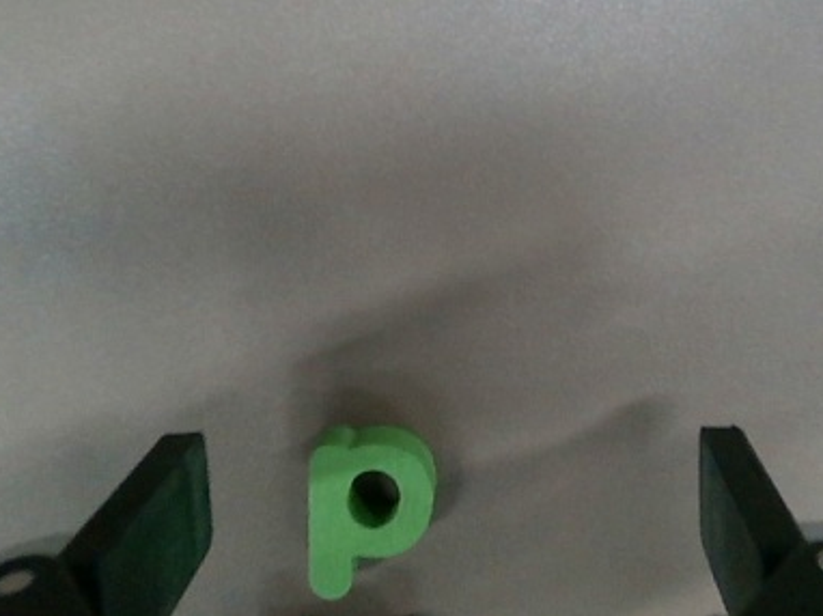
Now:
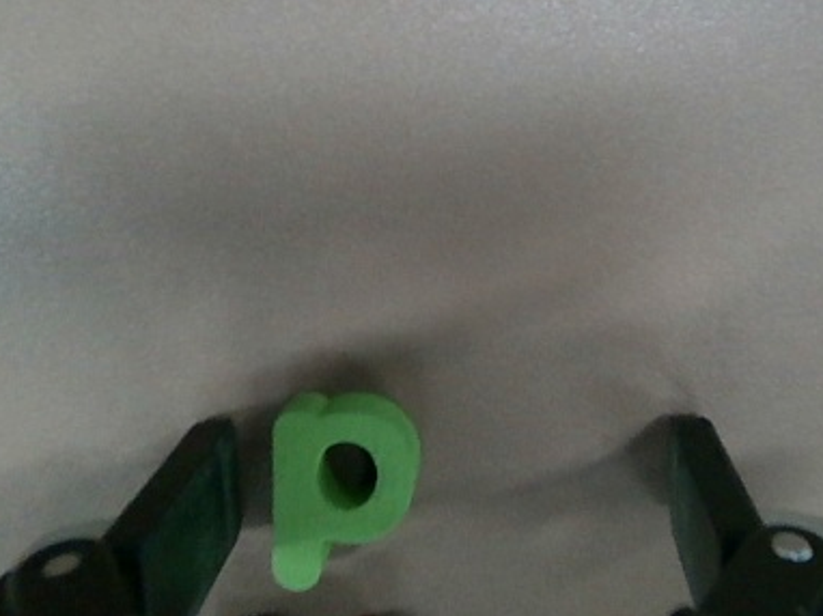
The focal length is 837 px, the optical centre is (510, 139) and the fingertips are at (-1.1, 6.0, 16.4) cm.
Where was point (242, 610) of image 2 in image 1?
out of view
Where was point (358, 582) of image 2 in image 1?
[383, 587]
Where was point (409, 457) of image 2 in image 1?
[428, 481]
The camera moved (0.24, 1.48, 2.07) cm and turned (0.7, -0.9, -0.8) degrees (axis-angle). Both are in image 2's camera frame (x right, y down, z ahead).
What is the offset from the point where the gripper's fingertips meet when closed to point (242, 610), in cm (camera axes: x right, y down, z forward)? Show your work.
Match in image 1: out of view, so can't triangulate
Depth by eye ≈ 15.0 cm
Right of the camera ≈ -4.9 cm
Down from the camera ≈ 8.6 cm
Offset = (right, down, depth) - fingertips = (-4.9, 8.6, 15.0) - (-1.1, 6.0, 16.4) = (-3.8, 2.6, -1.4) cm
Between the fingers? no
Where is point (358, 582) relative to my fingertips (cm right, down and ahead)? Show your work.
Match in image 1: (383, 587)
Lens distortion: small
Without the rotation = (383, 587) rotated by (-0.7, 0.9, 0.8) degrees = (389, 597)
Shift in x = 389 - 358 = 31 px
Pixels from centre = 389 - 510 = -121 px
Depth = (focal length · move right - pixels from centre · move ahead) / shift = (837 · 0.24 - (-121) · 2.07) / 31 = (200.88 - (-250.47)) / 31 = 451.35 / 31 = 14.6 cm
Right of the camera = (x - centre x) · depth / focal length = (358 - 510) · 14.6 / 837 = -2.7 cm
Down from the camera = (y - centre y) · depth / focal length = (582 - 139) · 14.6 / 837 = 7.7 cm
Offset = (right, down, depth) - fingertips = (-2.7, 7.7, 14.6) - (-1.1, 6.0, 16.4) = (-1.6, 1.7, -1.8) cm
Between the fingers? maybe
